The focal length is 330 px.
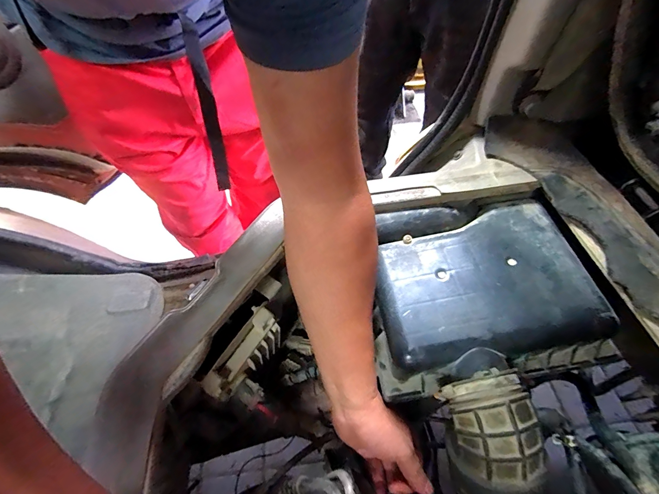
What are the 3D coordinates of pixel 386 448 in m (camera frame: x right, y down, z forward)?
(0.060, 0.212, 0.349)

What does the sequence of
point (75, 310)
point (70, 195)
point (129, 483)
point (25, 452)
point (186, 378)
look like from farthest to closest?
point (70, 195) > point (75, 310) > point (186, 378) > point (129, 483) > point (25, 452)

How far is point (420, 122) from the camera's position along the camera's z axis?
165.4 cm

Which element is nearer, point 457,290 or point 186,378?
point 186,378

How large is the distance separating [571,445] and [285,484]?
0.315 metres

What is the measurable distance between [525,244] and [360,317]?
0.208m

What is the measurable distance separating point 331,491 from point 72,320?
358 mm

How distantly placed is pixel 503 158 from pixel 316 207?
270mm

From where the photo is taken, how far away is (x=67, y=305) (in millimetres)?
405

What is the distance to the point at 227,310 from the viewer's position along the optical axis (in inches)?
12.61

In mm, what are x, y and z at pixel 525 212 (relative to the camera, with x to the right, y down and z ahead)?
(236, -42, 400)

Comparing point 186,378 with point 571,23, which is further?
point 571,23

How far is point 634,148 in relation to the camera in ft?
1.107

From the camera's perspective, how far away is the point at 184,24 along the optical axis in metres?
0.413

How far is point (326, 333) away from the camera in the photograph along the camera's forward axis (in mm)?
342

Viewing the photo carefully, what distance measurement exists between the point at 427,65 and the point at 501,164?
52.0 centimetres

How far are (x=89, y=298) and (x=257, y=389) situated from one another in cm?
24.0

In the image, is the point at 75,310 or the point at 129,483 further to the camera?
the point at 75,310

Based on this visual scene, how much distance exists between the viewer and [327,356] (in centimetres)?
35.5

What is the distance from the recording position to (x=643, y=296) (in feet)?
0.997

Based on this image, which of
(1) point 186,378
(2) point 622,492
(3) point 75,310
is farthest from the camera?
(3) point 75,310

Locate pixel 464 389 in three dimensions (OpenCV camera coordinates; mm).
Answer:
(124, 132, 307)

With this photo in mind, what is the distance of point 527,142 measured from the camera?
0.419m
